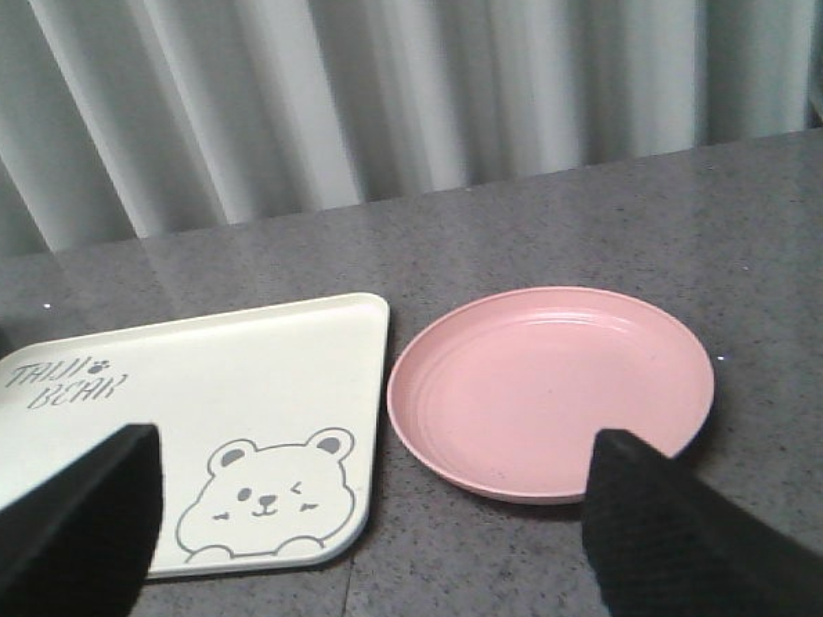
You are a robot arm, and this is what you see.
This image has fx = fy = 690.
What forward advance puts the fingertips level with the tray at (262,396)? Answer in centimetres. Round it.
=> 36 centimeters.
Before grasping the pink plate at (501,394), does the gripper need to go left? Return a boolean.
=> False
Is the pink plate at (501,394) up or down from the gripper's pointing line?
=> Down.
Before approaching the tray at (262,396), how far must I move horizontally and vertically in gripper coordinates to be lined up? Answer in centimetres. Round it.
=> 9 centimeters to the left; 18 centimeters down.
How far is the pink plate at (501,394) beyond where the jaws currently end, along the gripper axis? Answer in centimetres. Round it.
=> 30 centimeters.
